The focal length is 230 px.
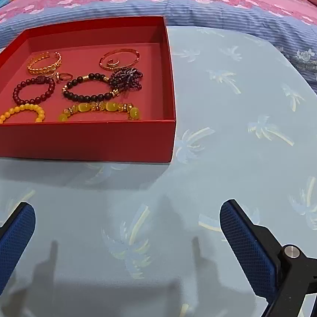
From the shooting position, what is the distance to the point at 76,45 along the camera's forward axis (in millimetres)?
336

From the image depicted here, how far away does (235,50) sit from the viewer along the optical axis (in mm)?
336

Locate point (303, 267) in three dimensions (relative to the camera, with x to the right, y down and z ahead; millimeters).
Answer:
(49, 37, 59)

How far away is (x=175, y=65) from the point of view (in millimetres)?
300

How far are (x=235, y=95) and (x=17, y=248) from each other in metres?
0.266

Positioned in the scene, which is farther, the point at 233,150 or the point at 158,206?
the point at 233,150

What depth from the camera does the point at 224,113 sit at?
9.55 inches

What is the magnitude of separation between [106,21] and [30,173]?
260 mm

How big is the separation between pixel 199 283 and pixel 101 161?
0.433 feet

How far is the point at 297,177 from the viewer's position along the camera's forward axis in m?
0.196

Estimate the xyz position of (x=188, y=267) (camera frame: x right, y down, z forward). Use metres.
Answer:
(0.023, 0.078, 0.152)

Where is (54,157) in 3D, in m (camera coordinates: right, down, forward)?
(-0.095, 0.000, 0.196)

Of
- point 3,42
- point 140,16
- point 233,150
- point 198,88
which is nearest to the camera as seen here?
point 233,150

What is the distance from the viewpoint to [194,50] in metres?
0.329

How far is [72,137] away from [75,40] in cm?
24.8

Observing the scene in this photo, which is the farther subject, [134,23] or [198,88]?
[134,23]

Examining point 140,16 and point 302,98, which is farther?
point 140,16

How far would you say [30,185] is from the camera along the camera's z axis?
0.605ft

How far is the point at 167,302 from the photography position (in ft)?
0.446

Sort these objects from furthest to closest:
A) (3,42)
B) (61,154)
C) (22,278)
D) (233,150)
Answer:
(3,42) > (233,150) > (61,154) > (22,278)

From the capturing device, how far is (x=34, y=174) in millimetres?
192

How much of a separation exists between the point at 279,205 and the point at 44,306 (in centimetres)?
20.3

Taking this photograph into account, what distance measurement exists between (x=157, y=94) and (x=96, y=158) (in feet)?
0.361
